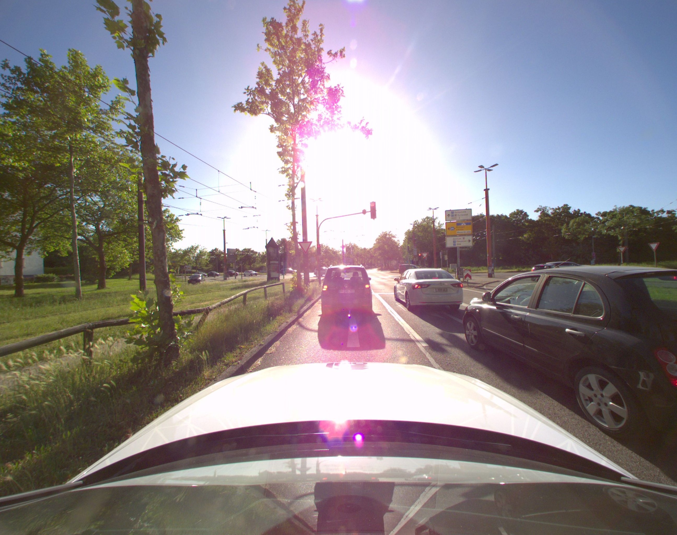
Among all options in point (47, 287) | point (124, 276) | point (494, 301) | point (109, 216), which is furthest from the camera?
point (124, 276)

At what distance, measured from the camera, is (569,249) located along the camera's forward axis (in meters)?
58.0

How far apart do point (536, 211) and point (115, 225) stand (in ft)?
268

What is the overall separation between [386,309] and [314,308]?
8.99 feet

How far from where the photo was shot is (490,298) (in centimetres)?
428

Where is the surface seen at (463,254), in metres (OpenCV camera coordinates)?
(33.89, -3.15, 71.38)

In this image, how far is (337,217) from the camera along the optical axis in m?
18.0

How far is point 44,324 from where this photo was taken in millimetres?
7046

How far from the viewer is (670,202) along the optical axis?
3112cm

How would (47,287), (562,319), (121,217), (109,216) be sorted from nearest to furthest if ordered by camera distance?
(562,319) → (109,216) → (121,217) → (47,287)

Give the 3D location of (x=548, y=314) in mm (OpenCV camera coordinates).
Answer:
(2394, 561, 2952)

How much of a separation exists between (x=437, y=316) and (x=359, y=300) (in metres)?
2.42

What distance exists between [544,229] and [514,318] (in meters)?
74.7

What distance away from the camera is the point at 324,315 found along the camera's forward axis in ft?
27.1

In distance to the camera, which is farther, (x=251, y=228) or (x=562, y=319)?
(x=251, y=228)

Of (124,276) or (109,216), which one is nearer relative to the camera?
(109,216)

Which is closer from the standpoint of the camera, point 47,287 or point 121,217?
point 121,217

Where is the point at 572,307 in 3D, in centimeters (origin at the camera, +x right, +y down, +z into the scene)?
(285, 51, 314)

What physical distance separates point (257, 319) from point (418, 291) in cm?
499

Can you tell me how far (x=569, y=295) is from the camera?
10.3 ft

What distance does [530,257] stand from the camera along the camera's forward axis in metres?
61.4

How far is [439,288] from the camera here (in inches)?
322

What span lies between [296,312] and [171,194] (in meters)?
4.95
